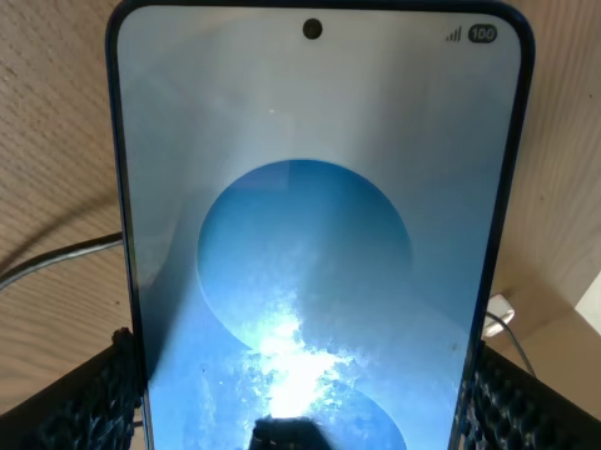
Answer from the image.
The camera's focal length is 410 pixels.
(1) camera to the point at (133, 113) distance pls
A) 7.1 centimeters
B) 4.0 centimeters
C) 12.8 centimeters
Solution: A) 7.1 centimeters
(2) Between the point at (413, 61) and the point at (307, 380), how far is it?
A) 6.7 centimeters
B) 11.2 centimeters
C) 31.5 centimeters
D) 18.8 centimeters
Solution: A) 6.7 centimeters
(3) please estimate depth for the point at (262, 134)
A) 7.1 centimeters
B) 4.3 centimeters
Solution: A) 7.1 centimeters
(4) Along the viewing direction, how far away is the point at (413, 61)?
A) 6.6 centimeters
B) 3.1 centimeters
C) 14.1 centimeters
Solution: A) 6.6 centimeters
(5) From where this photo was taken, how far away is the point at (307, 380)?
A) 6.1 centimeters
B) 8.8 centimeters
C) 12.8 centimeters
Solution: B) 8.8 centimeters
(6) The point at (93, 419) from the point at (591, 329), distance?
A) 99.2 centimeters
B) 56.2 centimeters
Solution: A) 99.2 centimeters
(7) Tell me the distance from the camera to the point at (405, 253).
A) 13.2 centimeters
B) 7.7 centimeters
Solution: B) 7.7 centimeters
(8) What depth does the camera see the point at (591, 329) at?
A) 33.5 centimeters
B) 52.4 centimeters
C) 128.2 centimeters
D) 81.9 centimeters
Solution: D) 81.9 centimeters
